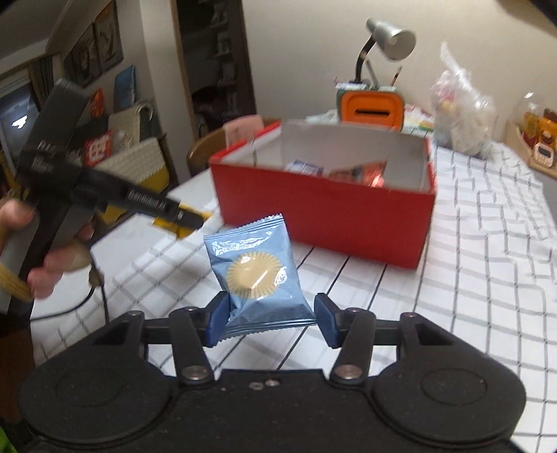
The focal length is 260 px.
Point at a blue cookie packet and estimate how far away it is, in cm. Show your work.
Pixel: (256, 275)
Endpoints: (220, 284), (296, 269)
Apparent size = sqrt((296 - 220)**2 + (284 - 269)**2) = 77 px
True size ~ 4.5 cm
Depth = focal length * true size / apparent size = 260 * 4.5 / 77 = 15.2 cm
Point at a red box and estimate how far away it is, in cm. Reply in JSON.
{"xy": [323, 216], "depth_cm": 28.7}
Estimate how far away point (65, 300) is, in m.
0.29
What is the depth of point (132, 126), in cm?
170.4
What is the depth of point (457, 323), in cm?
20.6
